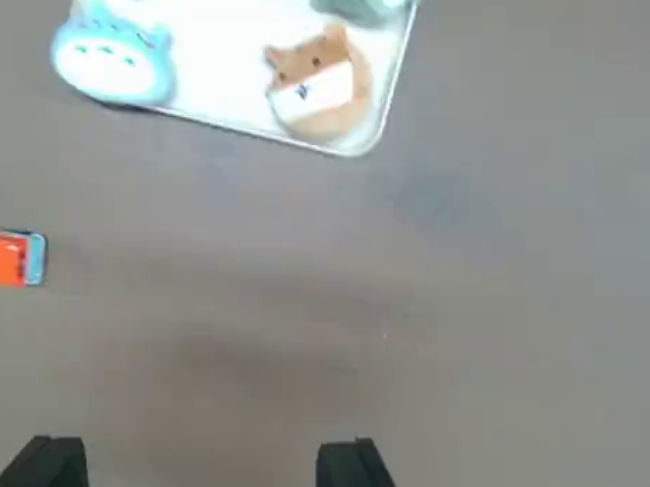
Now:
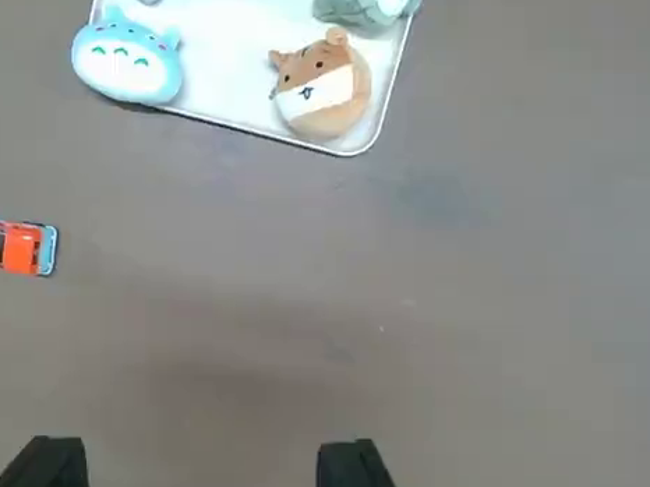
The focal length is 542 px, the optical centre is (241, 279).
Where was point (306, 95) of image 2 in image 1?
[302, 94]
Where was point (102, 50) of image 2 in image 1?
[85, 50]
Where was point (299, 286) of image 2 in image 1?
[298, 293]
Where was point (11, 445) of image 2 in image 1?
[4, 459]
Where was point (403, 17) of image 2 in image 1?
[406, 7]
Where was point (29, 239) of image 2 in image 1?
[15, 249]
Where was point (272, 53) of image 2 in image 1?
[267, 49]
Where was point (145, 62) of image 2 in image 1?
[132, 61]
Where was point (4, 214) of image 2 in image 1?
out of view
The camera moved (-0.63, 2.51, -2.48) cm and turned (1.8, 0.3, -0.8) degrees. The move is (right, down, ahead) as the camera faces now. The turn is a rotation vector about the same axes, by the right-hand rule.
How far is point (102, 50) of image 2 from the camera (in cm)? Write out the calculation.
Same point in image 1: (85, 50)
Lens distortion: small
With the camera's turn undone = (85, 50) rotated by (-1.8, -0.3, 0.8) degrees = (87, 67)
Disparity in y = 67 − 50 = 17 px
Pixels from centre = 67 − 279 = -212 px
Depth = (focal length × move down − pixels from centre × move ahead) ÷ disparity = (542 × 2.51 − (-212) × (-2.48)) ÷ 17 = (1360.42 − 525.76) ÷ 17 = 834.66 ÷ 17 = 49.1 cm
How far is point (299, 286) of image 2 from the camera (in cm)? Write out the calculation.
Same point in image 1: (298, 293)
Lens distortion: small
With the camera's turn undone = (298, 293) rotated by (-1.8, -0.3, 0.8) degrees = (295, 311)
Disparity in y = 311 − 286 = 25 px
Pixels from centre = 311 − 279 = 32 px
Depth = (focal length × move down − pixels from centre × move ahead) ÷ disparity = (542 × 2.51 − 32 × (-2.48)) ÷ 25 = (1360.42 − (-79.36)) ÷ 25 = 1439.78 ÷ 25 = 57.6 cm
